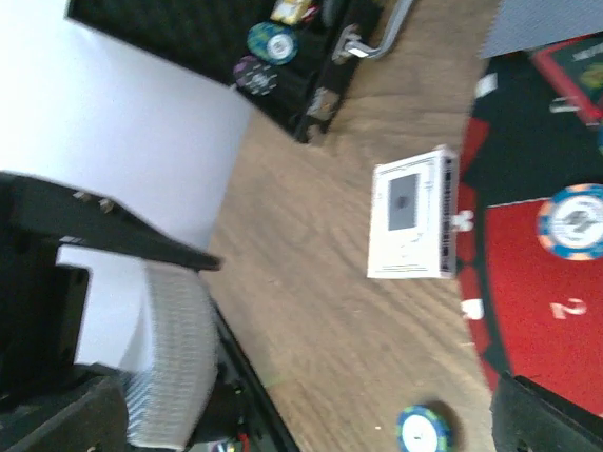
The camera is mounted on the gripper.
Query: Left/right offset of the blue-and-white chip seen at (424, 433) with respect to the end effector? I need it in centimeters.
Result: right: 7.8
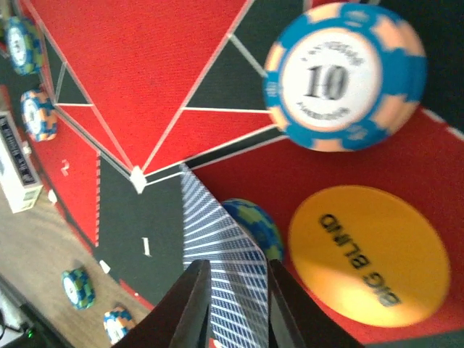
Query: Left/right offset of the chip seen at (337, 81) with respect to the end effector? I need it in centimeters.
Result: right: 2.8
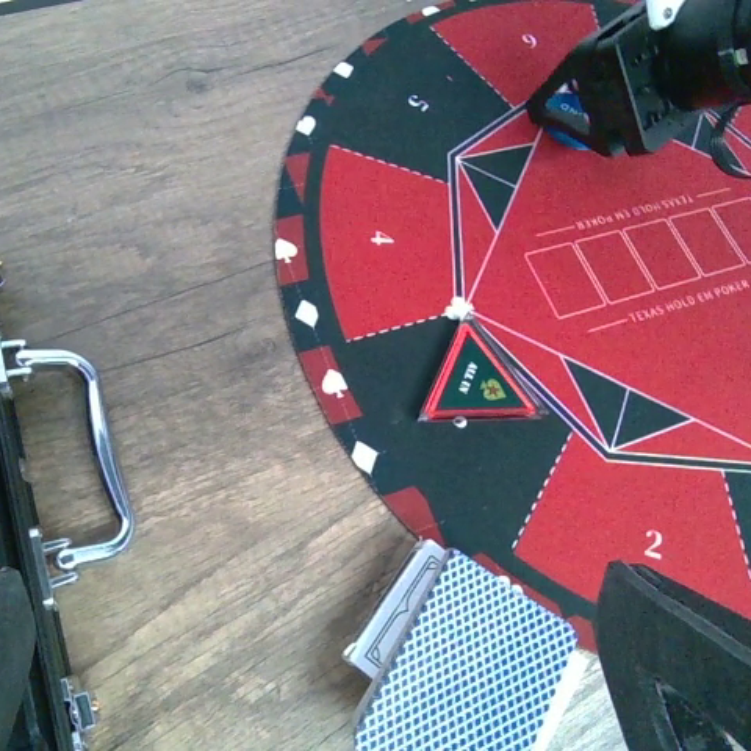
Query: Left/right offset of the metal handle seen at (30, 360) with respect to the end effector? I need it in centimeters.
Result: left: 13.0
